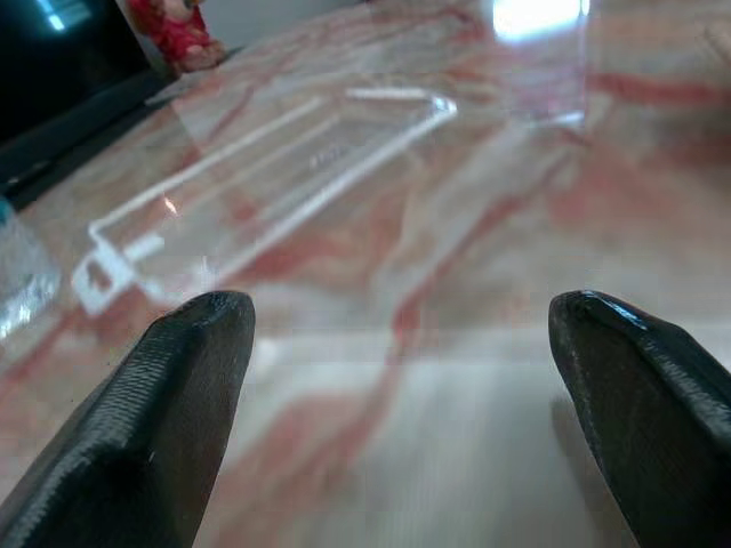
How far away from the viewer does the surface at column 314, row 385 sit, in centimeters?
~13.3 centimeters
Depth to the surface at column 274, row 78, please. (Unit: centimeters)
~50.3 centimeters
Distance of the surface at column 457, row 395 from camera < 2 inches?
Nope
